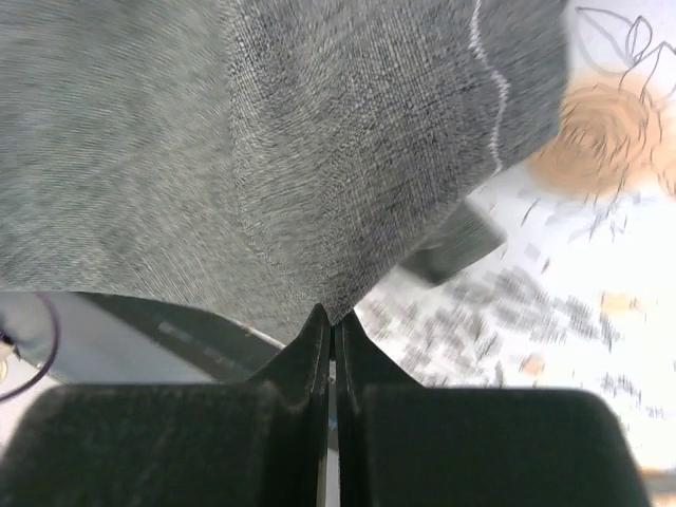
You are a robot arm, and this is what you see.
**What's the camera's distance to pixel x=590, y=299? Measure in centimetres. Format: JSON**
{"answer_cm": 18.7}

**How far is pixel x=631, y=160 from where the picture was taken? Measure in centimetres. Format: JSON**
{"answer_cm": 14.6}

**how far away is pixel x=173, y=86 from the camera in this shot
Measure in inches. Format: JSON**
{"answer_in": 7.7}

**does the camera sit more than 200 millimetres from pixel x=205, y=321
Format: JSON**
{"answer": true}

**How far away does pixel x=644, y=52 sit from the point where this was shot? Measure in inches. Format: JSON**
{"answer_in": 5.0}

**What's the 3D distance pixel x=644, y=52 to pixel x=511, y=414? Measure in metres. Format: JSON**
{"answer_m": 0.146}

